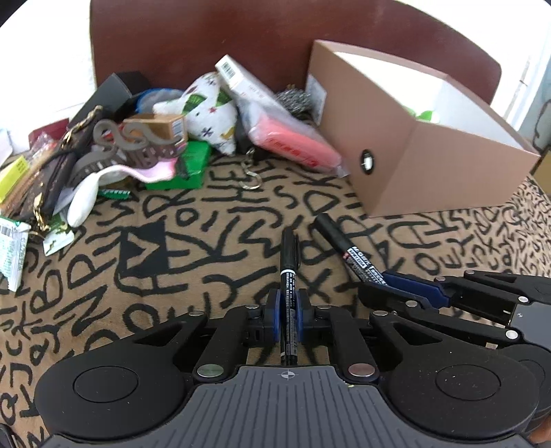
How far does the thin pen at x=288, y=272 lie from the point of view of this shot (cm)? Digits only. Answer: 15.9
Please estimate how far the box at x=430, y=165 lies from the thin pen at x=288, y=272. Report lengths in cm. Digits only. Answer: 16.6
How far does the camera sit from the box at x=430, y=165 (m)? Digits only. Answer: 0.206
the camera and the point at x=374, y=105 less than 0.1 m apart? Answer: No
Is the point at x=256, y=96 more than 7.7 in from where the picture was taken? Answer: Yes
